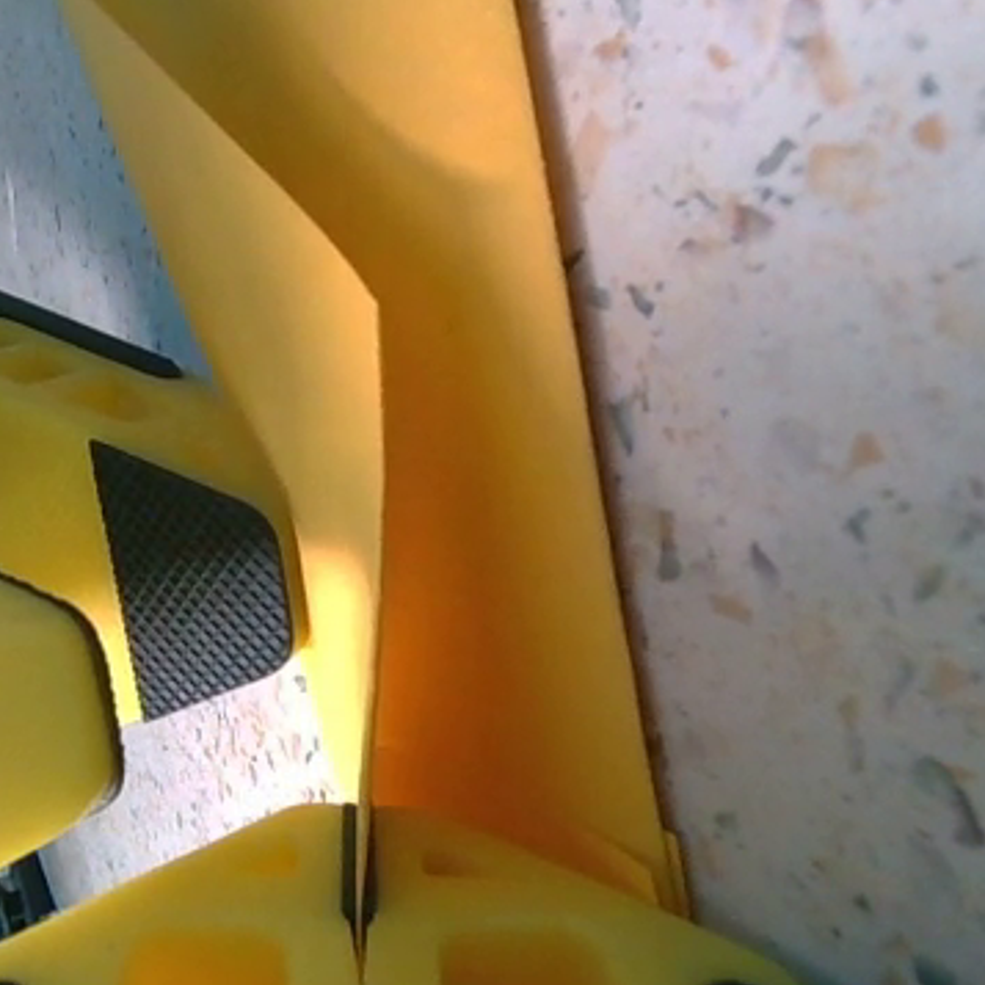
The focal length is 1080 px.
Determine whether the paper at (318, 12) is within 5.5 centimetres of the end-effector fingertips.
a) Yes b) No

b

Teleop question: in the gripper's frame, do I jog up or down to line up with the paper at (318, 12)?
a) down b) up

b

